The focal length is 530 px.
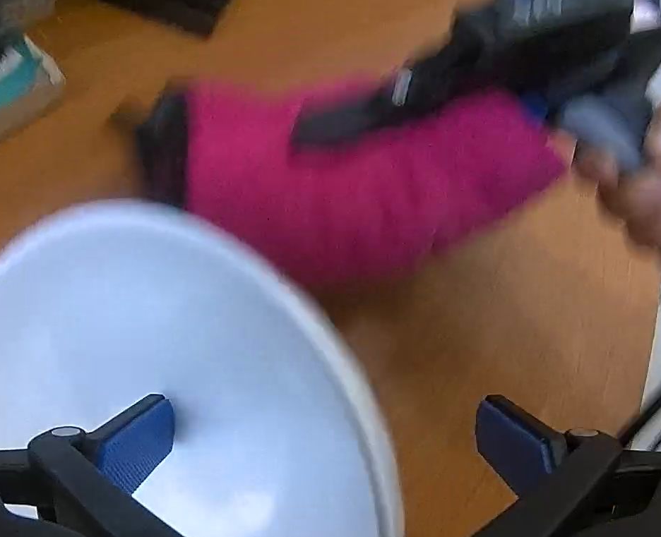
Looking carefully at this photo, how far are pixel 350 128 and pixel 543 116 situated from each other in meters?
0.10

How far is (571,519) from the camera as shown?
7.0 centimetres

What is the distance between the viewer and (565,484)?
0.08 metres

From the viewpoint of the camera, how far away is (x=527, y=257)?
337 mm

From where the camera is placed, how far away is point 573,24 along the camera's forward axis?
0.18m

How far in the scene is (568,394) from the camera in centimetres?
29.9

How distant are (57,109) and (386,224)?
0.520 feet

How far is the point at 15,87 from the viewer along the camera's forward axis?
0.20 m

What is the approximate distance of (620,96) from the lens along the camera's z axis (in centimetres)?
22.1

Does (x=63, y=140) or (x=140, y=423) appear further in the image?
(x=63, y=140)

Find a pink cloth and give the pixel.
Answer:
(346, 186)

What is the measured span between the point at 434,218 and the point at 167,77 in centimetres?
15.6

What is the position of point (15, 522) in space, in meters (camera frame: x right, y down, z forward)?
(-0.046, 0.036, 0.061)

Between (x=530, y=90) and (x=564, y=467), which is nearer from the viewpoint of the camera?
(x=564, y=467)

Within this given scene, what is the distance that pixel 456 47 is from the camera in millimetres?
183

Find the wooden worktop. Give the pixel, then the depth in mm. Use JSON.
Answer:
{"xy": [487, 356], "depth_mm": 277}

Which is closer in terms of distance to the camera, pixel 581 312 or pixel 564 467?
pixel 564 467

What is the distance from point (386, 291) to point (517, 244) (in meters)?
0.12

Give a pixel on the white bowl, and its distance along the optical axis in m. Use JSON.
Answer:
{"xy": [147, 370], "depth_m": 0.144}

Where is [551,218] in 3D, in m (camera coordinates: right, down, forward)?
(0.166, -0.039, 0.374)
